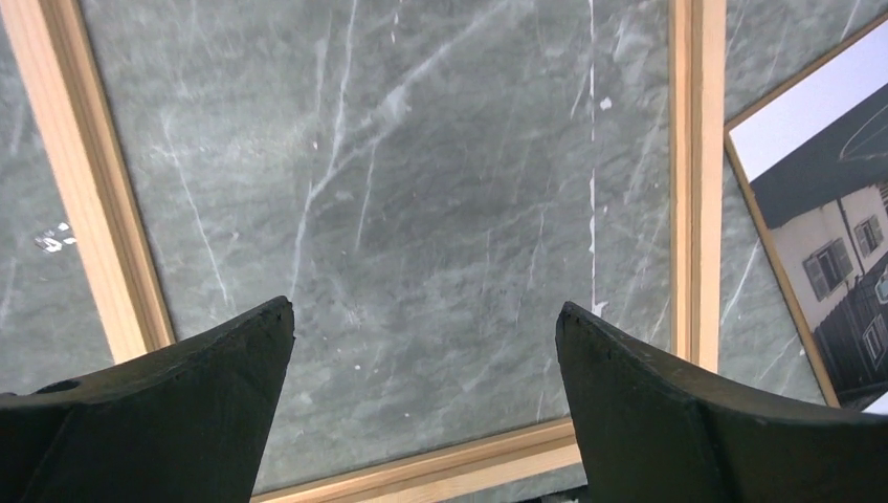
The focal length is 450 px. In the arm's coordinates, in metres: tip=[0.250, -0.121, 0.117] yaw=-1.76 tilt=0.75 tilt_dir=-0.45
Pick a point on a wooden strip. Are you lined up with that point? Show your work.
Wooden strip: at (44, 21)
Where the gripper would land if lowered straight down: (388, 254)
Gap right in the picture ≈ -0.143 m
Gap up in the picture ≈ 0.106 m
Picture right, in the arm's axes = (cos(yaw), sin(yaw)) = (cos(-1.76), sin(-1.76)) = (-0.188, -0.982)
Picture up, in the arm's axes = (-sin(yaw), cos(yaw)) = (0.982, -0.188)
Move = gap right · picture right + gap up · picture up = -0.143 · (-0.188, -0.982) + 0.106 · (0.982, -0.188) = (0.131, 0.120) m
Target = tip + move = (0.250, -0.121) + (0.131, 0.120) = (0.381, -0.001) m
Length of the move = √(0.131² + 0.120²) = 0.178 m
Lined up (within 0.02 m)? 0.178 ≥ 0.02, so no
